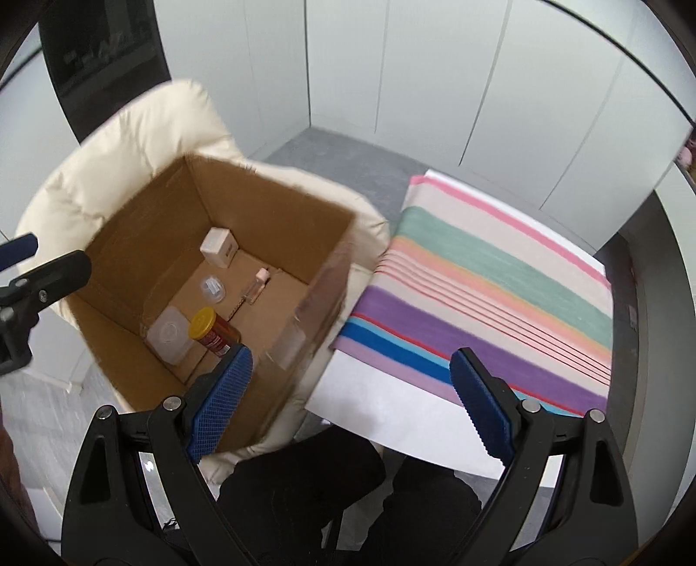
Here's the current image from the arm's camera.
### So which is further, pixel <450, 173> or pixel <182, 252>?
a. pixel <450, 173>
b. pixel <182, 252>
a

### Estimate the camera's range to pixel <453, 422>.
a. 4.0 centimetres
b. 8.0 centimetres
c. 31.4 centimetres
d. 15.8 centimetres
c

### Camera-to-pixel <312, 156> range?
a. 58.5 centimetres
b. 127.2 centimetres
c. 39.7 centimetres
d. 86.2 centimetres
b

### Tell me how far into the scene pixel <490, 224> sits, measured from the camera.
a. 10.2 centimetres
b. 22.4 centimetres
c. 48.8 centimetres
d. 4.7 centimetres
c

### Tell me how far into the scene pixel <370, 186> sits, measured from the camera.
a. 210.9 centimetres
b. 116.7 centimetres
b

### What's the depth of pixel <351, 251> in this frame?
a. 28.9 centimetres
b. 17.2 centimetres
a

